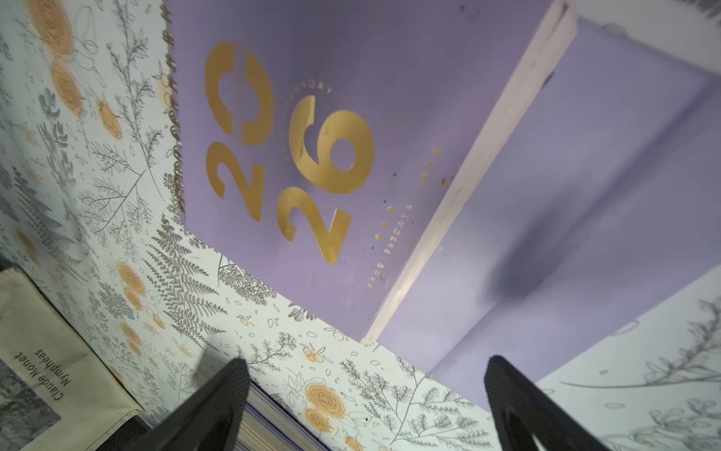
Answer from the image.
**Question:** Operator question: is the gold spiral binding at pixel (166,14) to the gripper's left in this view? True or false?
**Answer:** True

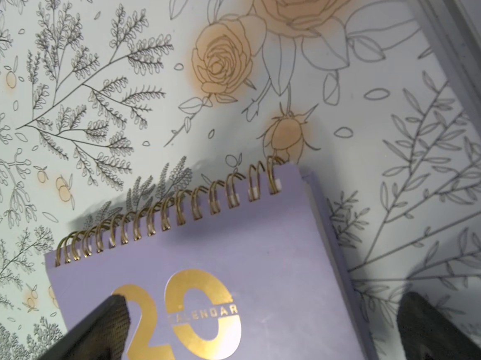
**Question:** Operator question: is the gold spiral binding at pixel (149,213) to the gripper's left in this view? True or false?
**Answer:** True

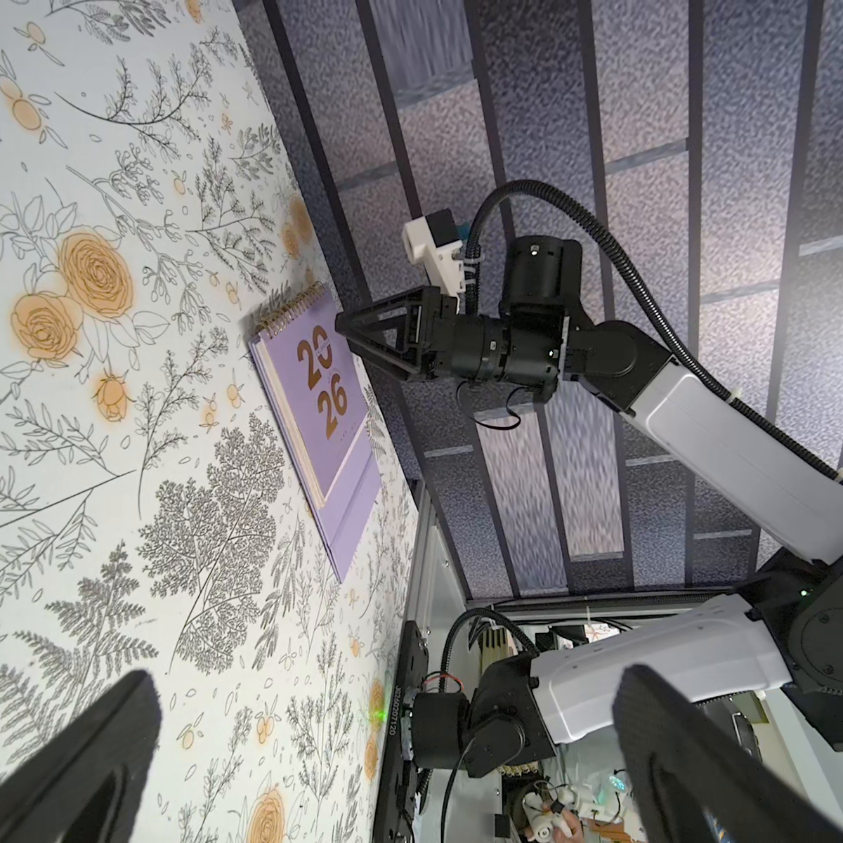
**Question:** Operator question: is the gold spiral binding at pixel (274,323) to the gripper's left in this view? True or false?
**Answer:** True

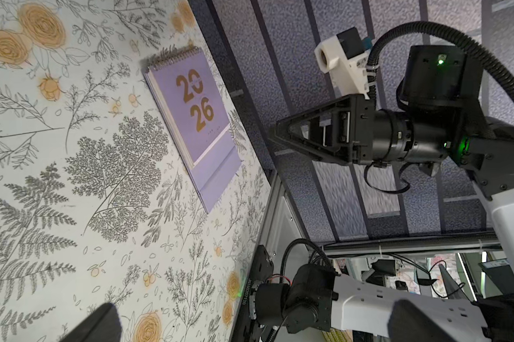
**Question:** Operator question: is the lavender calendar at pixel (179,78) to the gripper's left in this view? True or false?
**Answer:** True

